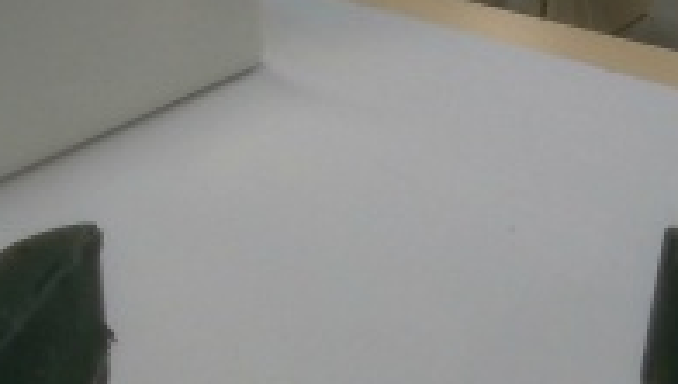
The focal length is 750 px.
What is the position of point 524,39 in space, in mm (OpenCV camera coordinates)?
(131, -109, 549)

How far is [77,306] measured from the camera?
0.277ft

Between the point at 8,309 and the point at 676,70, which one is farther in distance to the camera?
the point at 676,70

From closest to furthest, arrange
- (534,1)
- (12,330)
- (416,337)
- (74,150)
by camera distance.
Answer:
(12,330) → (416,337) → (74,150) → (534,1)

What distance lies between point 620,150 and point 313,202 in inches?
6.02

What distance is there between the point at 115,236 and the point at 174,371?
0.300 feet

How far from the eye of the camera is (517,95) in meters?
0.43

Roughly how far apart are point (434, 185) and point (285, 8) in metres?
0.25

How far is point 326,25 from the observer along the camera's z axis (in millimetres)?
523

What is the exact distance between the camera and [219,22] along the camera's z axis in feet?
1.41

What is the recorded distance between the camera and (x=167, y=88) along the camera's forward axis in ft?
1.38

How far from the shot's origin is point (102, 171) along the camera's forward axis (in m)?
0.38

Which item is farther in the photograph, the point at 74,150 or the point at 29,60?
the point at 74,150

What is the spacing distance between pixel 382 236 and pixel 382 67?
6.66 inches

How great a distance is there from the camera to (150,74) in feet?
1.35

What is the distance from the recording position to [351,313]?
286mm

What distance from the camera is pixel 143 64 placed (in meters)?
0.41

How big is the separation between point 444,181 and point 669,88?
0.16 m

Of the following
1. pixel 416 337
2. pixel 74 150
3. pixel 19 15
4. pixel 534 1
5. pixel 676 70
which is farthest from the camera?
pixel 534 1

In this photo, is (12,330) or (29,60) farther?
(29,60)

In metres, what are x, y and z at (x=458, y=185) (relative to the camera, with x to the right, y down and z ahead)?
(0.055, -0.003, 0.356)

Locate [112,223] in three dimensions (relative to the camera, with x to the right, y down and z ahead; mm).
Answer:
(-105, 14, 342)

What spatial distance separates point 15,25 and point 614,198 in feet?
0.94
